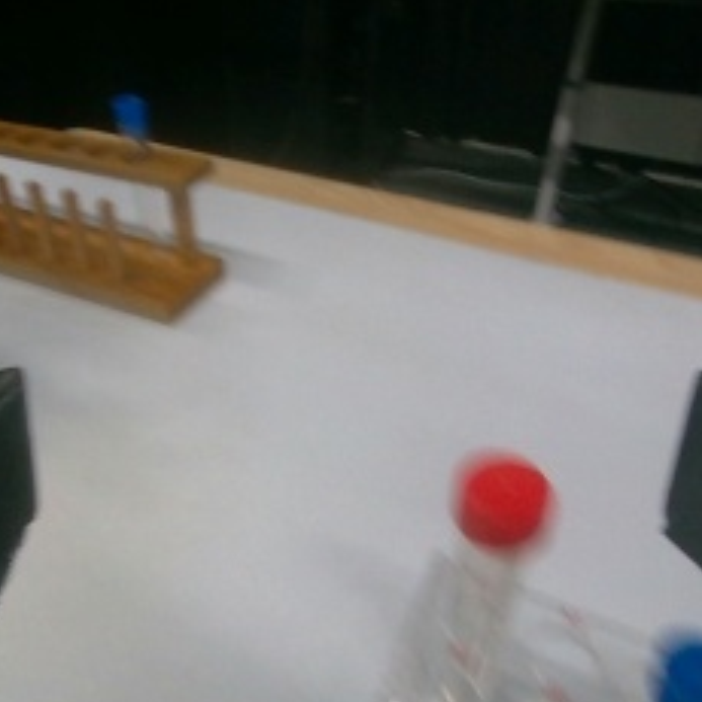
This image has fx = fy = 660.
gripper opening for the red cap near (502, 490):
0.019m
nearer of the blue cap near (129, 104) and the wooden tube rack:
the blue cap
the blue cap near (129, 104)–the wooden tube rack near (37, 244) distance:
0.137m
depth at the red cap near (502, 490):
0.145m
